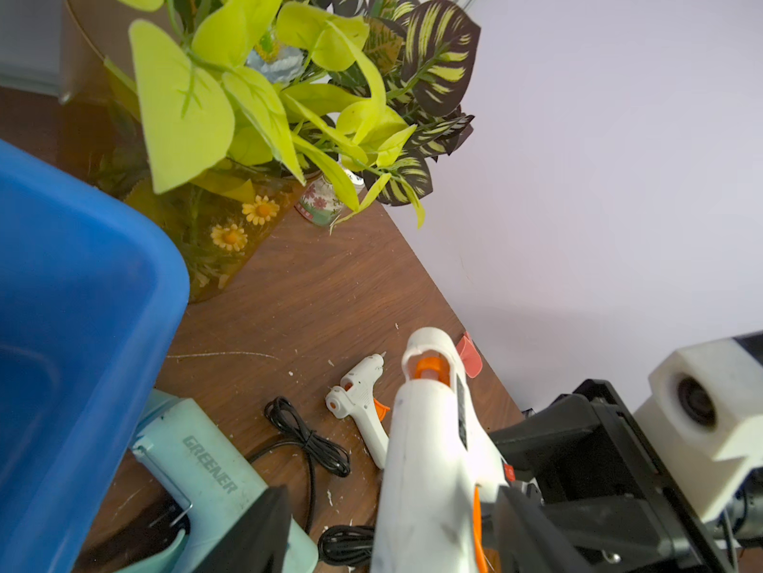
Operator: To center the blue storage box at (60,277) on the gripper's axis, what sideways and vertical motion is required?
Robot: 17.5 centimetres to the left, 2.6 centimetres up.
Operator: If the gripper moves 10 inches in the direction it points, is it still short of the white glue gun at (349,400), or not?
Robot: No.
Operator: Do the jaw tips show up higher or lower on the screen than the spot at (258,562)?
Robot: Higher.
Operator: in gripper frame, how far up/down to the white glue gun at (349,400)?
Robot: 15.3 centimetres down.
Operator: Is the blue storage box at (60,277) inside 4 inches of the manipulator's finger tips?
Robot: No.
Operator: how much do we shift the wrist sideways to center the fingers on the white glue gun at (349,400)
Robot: 4.0 centimetres to the left.
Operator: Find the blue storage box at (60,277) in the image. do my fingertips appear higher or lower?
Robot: Lower.
